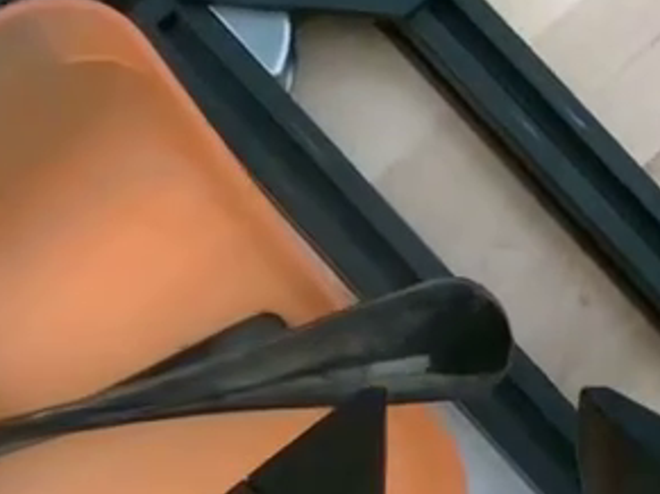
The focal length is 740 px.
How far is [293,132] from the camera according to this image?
7.48 inches

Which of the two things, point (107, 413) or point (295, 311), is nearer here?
point (107, 413)

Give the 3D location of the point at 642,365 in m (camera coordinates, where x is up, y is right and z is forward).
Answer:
(-0.033, 0.087, 0.194)

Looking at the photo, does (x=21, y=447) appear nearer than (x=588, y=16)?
Yes

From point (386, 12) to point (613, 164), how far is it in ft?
0.232

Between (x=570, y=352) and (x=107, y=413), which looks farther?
(x=570, y=352)

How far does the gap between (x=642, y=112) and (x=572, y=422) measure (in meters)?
0.093

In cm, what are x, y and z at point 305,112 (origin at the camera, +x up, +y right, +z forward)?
(3.7, -0.6, 20.9)

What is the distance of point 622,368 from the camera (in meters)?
0.194

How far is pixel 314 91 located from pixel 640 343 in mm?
115

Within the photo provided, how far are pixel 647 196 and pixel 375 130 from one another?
76mm

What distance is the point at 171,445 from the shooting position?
0.631ft

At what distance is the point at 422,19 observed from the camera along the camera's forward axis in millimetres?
194

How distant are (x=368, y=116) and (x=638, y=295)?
91 millimetres

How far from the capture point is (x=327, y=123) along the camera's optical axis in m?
0.208

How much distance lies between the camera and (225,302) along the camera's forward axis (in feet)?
0.650

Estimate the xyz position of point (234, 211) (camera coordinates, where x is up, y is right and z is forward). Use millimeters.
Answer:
(9, -25, 199)

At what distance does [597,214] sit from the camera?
0.186 meters

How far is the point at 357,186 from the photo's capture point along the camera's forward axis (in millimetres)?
187

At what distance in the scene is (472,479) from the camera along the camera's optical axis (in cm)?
18.9

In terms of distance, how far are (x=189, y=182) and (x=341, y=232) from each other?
0.045 m
